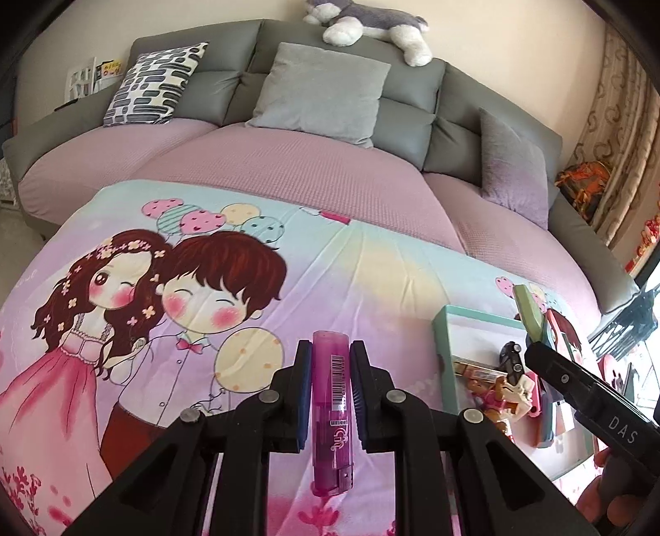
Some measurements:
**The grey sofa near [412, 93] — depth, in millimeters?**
That's 807 mm.

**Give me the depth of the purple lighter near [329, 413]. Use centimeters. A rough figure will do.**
Roughly 9 cm.

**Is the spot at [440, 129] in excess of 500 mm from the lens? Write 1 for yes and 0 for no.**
1

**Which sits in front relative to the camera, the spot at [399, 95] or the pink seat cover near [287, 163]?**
The pink seat cover near [287, 163] is nearer.

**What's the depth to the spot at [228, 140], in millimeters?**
I'd estimate 579 mm.

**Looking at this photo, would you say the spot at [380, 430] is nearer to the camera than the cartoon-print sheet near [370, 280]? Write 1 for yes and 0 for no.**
1

